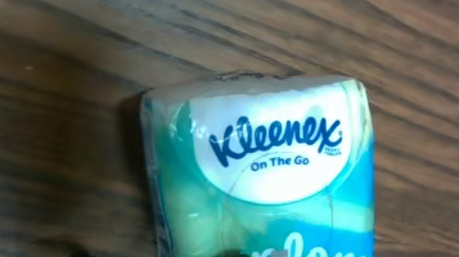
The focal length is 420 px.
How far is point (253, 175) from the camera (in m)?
0.087
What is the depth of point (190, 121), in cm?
8.3
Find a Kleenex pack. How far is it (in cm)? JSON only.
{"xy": [259, 141], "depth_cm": 8.6}
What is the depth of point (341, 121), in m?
0.089
